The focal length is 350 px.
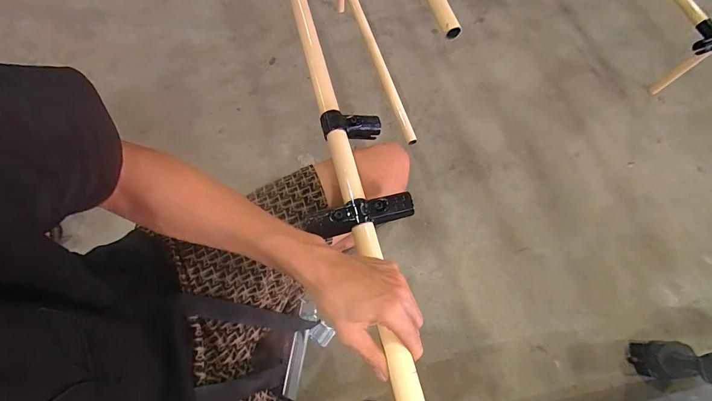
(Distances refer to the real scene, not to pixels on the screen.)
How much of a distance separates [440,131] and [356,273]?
2.674 ft

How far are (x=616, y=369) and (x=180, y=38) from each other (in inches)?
59.00

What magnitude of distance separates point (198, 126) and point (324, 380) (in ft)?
2.60

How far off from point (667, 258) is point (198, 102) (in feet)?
4.63

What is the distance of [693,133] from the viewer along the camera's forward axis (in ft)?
3.55

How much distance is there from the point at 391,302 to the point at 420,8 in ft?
4.06

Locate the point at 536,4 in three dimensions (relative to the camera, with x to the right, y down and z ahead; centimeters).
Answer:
(65.4, -71.1, 128.1)

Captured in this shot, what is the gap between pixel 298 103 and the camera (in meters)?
1.08

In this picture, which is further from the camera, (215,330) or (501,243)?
(501,243)

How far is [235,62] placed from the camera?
3.536 feet

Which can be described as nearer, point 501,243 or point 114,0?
point 501,243

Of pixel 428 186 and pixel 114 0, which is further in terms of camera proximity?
pixel 114 0

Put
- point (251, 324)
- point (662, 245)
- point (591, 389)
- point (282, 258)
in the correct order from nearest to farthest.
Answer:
1. point (282, 258)
2. point (251, 324)
3. point (591, 389)
4. point (662, 245)

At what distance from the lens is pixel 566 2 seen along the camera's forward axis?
4.236 ft

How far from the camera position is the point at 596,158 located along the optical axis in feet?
3.42

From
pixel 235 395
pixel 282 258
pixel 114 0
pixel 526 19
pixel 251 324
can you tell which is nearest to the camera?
pixel 282 258

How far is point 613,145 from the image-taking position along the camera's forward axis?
3.461 feet

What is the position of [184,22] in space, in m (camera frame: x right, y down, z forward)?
(-0.527, -0.549, 1.087)

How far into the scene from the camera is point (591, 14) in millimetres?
1270

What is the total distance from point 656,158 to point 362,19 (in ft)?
3.14

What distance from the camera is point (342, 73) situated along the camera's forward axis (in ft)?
3.66

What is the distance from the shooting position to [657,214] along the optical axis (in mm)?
1003

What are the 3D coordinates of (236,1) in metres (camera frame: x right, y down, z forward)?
(-0.383, -0.640, 1.135)
